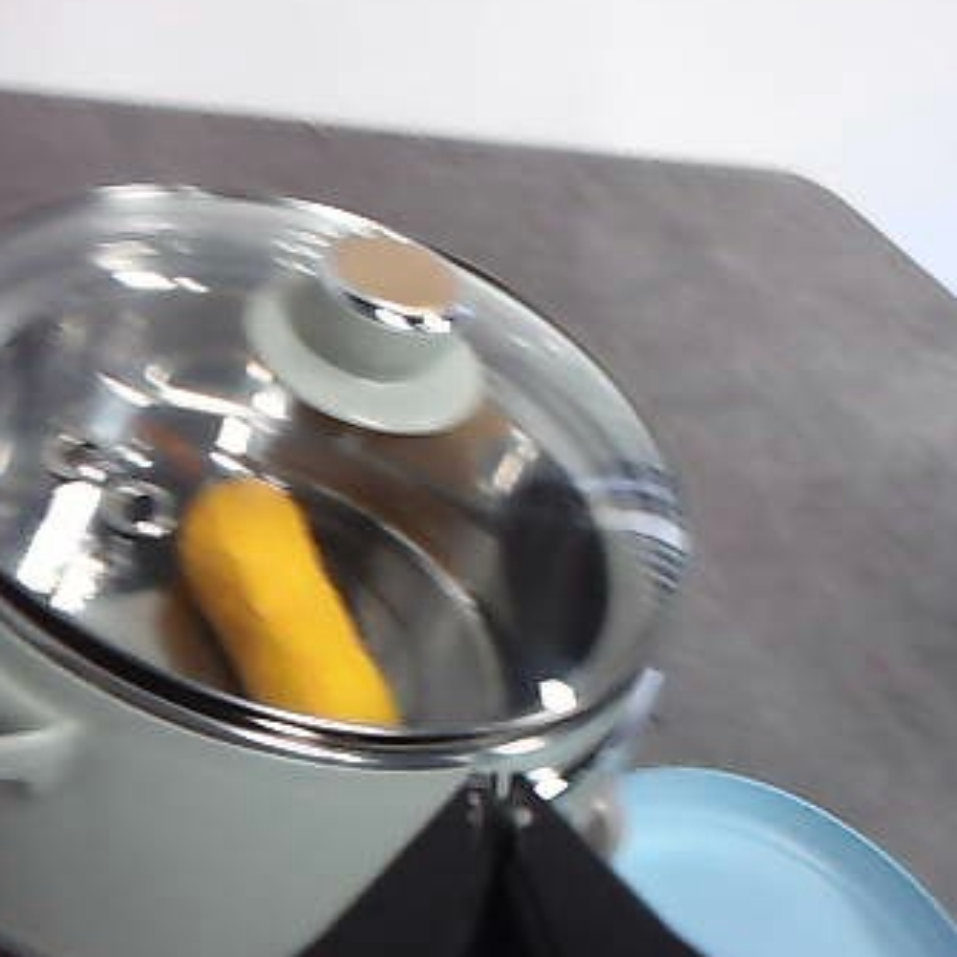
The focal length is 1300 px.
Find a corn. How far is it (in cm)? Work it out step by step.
Location: (287, 606)
Endpoints: (218, 645), (333, 588)
Size in the image = sqrt((333 - 218)^2 + (645 - 588)^2) = 128 px
True size: about 4.2 cm
Distance = focal length * true size / size in the image = 1300 * 4.2 / 128 = 42.7 cm
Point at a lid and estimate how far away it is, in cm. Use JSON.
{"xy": [310, 411], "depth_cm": 38.2}
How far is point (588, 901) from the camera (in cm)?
10.1
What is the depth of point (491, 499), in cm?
47.7
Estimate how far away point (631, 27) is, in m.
0.991
